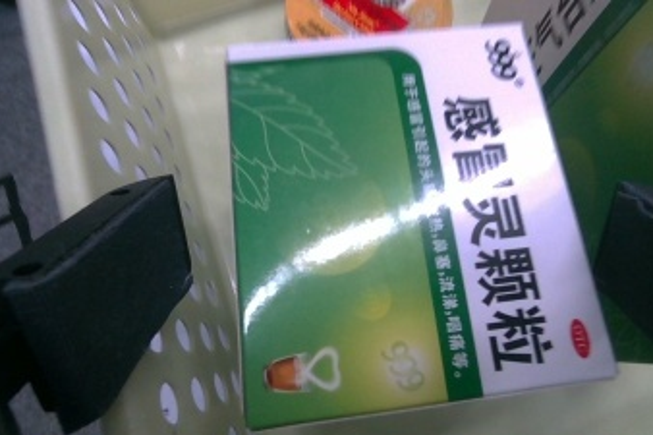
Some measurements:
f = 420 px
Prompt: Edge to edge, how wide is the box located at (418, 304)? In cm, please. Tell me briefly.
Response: The box located at (418, 304) is roughly 7.3 cm across.

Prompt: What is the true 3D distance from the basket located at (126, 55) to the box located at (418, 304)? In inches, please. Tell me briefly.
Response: Going straight from the basket located at (126, 55) to the box located at (418, 304) covers 5.2 in.

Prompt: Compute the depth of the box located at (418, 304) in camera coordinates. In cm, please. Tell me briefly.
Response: The box located at (418, 304) sits 8.5 cm from the camera.

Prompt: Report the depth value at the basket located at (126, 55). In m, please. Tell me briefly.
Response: The basket located at (126, 55) is at a depth of 0.142 m.

